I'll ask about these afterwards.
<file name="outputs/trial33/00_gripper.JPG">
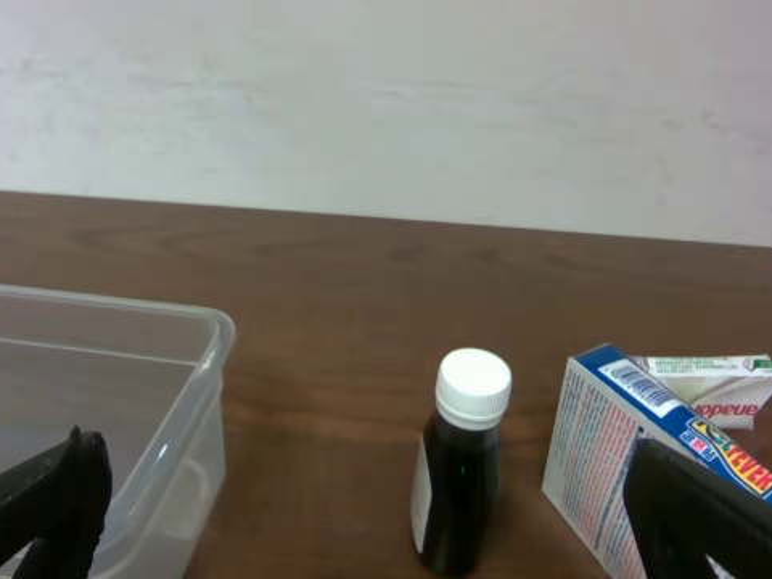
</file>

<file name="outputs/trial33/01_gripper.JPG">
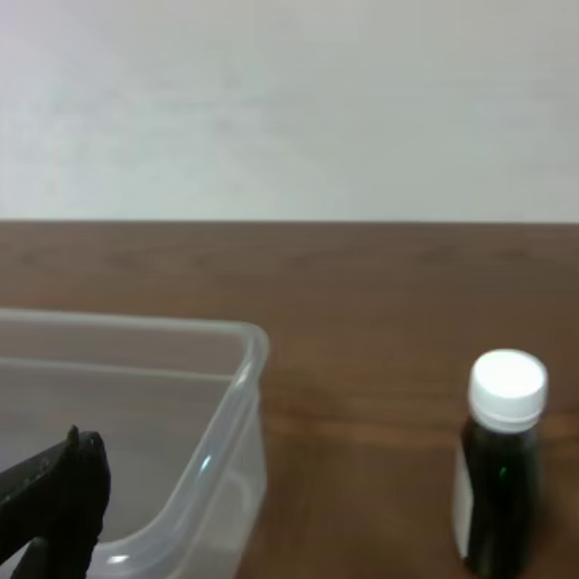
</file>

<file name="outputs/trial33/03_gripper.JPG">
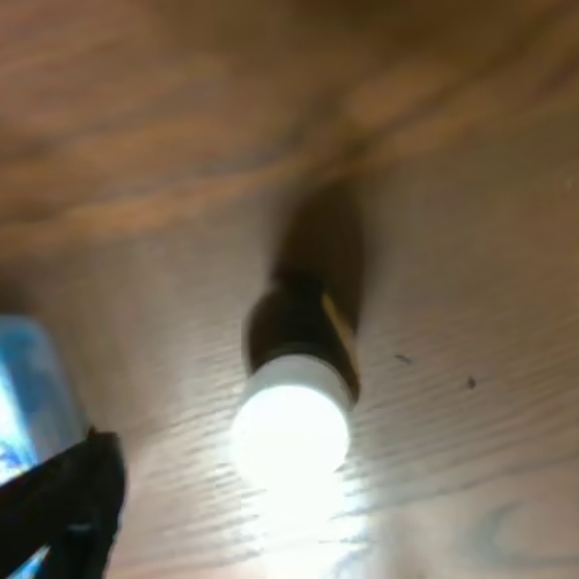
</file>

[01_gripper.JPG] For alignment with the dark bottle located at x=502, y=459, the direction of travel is right.
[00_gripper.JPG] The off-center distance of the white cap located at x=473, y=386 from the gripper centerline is 4.0 centimeters to the right.
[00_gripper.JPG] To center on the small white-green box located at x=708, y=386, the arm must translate right.
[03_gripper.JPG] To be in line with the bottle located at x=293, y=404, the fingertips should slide 1.8 centimeters to the left.
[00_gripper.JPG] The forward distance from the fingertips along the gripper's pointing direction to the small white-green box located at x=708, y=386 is 18.5 centimeters.
